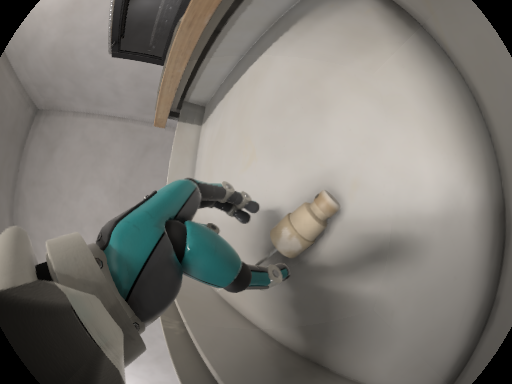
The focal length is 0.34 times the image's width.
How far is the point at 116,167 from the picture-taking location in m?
1.221

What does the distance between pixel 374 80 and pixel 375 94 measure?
0.044 ft

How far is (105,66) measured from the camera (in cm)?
62.7

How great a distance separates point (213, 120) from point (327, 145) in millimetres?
344

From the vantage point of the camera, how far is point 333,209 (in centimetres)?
10.4

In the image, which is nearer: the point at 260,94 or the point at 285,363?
the point at 285,363

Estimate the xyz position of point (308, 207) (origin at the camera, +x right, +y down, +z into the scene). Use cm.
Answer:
(3.5, 1.0, 11.2)

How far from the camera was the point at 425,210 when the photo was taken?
63mm

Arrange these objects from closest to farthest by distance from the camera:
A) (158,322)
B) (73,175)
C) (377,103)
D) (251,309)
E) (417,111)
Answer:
(417,111) < (377,103) < (251,309) < (73,175) < (158,322)

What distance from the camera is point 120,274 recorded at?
3.2 cm

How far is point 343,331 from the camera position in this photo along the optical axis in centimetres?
8.7

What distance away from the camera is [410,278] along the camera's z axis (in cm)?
6.2

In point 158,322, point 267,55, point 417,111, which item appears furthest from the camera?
point 158,322

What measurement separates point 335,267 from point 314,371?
0.098 m

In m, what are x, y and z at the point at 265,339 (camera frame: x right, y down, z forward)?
(0.010, 0.157, 0.138)

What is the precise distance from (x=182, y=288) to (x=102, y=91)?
158.7 centimetres

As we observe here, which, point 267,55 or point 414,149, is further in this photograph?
point 267,55

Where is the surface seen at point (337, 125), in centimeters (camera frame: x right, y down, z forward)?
(6.4, -5.2, 12.0)

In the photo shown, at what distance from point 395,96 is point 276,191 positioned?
5.36 inches

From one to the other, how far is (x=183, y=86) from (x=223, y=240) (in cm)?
46.9

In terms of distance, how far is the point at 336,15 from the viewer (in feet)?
0.360

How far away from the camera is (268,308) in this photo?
0.157m
